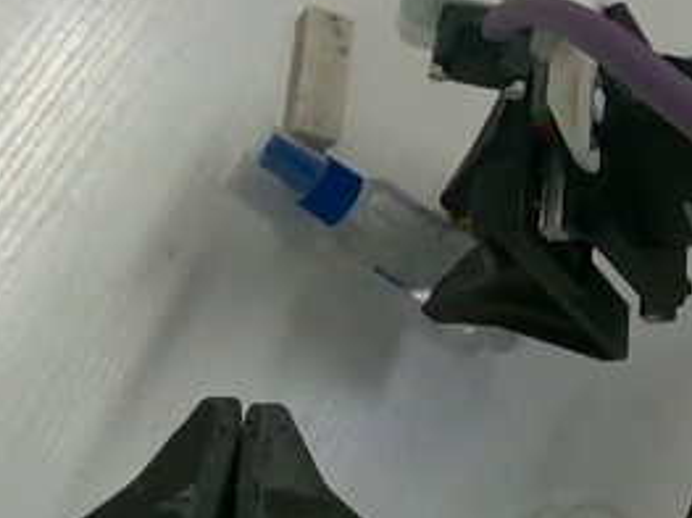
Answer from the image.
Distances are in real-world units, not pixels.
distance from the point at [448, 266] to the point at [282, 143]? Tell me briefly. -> About 80 millimetres apart.
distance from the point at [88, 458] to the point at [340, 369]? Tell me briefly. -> About 104 millimetres apart.
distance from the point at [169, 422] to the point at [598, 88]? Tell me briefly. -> About 183 millimetres apart.
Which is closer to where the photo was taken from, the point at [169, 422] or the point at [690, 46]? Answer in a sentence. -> The nearer one is the point at [169, 422].
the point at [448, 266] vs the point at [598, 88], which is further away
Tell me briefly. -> Looks like the point at [448, 266].
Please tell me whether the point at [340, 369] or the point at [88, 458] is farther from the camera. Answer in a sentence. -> That would be the point at [340, 369].
